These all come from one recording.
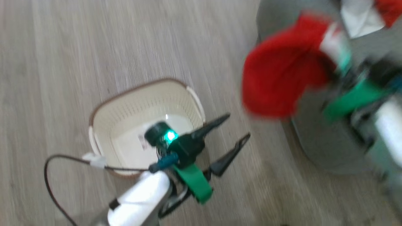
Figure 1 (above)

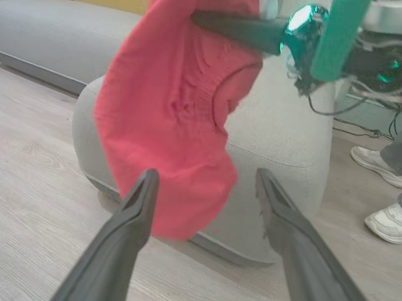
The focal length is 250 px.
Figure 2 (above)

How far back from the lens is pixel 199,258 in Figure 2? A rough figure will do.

It's about 62 centimetres away.

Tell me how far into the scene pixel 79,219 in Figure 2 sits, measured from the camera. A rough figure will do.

67 centimetres, roughly.

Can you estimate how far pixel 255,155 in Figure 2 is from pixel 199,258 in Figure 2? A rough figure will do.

Roughly 35 centimetres in a straight line.

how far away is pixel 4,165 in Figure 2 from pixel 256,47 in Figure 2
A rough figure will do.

Roughly 90 centimetres.

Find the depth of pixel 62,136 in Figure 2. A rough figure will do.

Close to 97 centimetres.

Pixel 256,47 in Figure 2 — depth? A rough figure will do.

About 21 centimetres from the camera.

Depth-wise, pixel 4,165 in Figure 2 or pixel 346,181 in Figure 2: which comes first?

Pixel 4,165 in Figure 2 is nearer.

